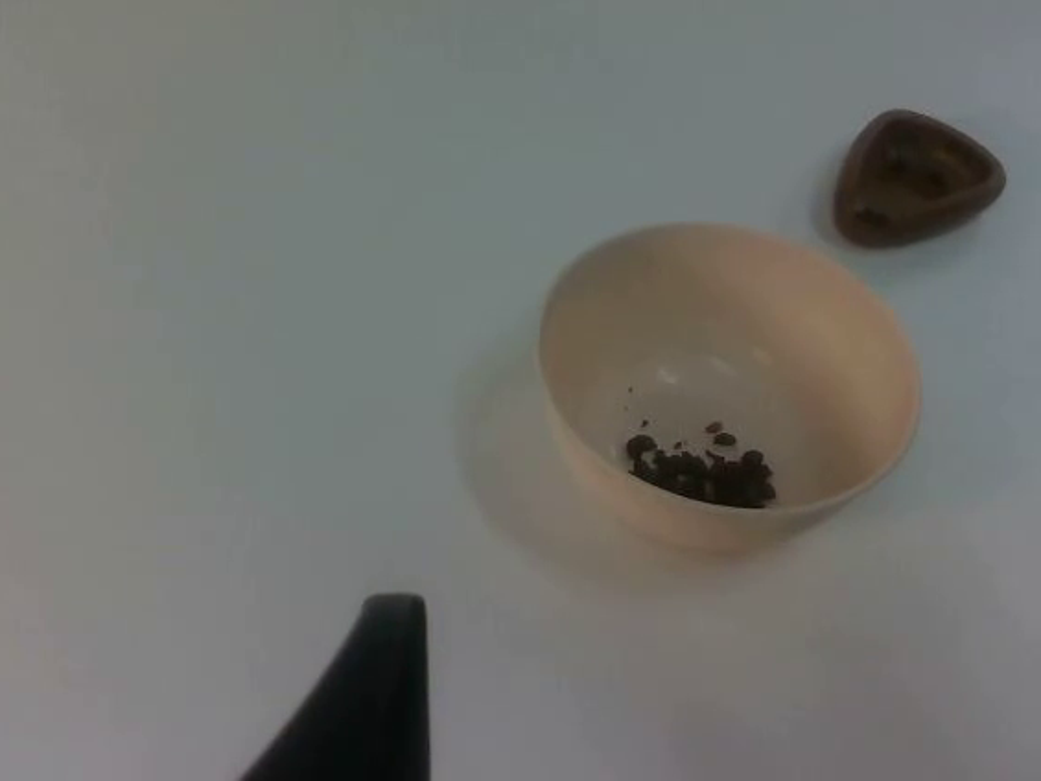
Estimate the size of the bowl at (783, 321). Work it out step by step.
Real span ~ 14.4 cm
Edges: (566, 458), (872, 295)
Span in the image = sqrt((872 - 566)**2 + (458 - 295)**2) = 347 px
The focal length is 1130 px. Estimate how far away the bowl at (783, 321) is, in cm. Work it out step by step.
Distance = focal length * real span / span in the image = 1130 * 14.4 / 347 = 46.9 cm
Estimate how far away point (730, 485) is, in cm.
47.0
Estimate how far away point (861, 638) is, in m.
0.434
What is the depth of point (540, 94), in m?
0.654
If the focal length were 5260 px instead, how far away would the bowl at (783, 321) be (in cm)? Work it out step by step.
Distance = focal length * real span / span in the image = 5260 * 14.4 / 347 = 218.3 cm
